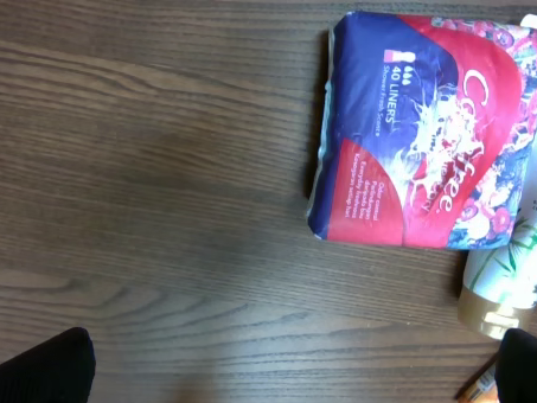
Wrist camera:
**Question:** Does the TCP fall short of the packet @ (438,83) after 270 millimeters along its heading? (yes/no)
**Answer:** no

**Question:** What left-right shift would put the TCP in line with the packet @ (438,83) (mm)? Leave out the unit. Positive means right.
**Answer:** +82

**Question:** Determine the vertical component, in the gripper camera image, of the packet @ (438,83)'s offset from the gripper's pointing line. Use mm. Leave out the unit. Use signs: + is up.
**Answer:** +44

